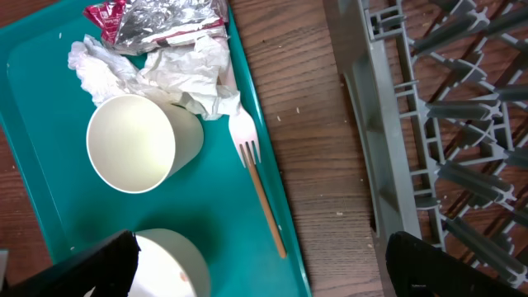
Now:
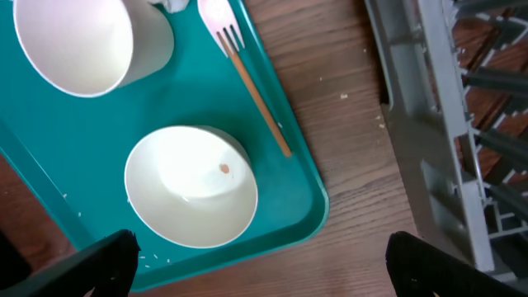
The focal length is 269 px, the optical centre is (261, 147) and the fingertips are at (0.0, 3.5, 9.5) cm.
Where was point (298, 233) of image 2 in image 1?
out of view
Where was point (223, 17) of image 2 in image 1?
[247, 134]
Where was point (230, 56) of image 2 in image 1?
[248, 167]
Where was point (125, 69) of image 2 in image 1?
[166, 173]
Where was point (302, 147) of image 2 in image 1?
[295, 250]
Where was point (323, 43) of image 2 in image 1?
[328, 167]
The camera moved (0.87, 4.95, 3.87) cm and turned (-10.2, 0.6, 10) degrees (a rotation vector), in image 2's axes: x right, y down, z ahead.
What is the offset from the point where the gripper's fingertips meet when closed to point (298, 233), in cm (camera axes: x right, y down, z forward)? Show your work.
Same point in image 1: out of view, so can't triangulate
Depth by eye ≈ 27.8 cm
Right of the camera = (x − centre x) × depth ÷ focal length = (298 − 261) × 27.8 ÷ 269 = 3.8 cm
Down from the camera = (y − centre y) × depth ÷ focal length = (233 − 147) × 27.8 ÷ 269 = 8.9 cm
From the fingertips = (right, down, depth) − fingertips = (3.8, 8.9, 27.8) − (0.0, 3.5, 9.5) = (3.8, 5.4, 18.3) cm
If I closed now, would that point be between the fingertips? no
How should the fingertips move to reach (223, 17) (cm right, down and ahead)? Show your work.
Same point in image 1: (247, 134)
Lens distortion: small
With the camera's turn undone = (247, 134) rotated by (10.2, -0.6, -10) degrees = (237, 88)
Parallax in y = 88 − 17 = 71 px
Pixels from centre = 88 − 147 = -59 px
Depth = (focal length × move down − pixels from centre × move ahead) ÷ parallax = (269 × 4.95 − (-59) × 3.87) ÷ 71 = (1331.55 − (-228.33)) ÷ 71 = 1559.88 ÷ 71 = 22.0 cm
Right of the camera = (x − centre x) × depth ÷ focal length = (223 − 261) × 22.0 ÷ 269 = -3.1 cm
Down from the camera = (y − centre y) × depth ÷ focal length = (17 − 147) × 22.0 ÷ 269 = -10.6 cm
From the fingertips = (right, down, depth) − fingertips = (-3.1, -10.6, 22.0) − (0.0, 3.5, 9.5) = (-3.1, -14.1, 12.5) cm
If I closed now, would that point be between the fingertips? no
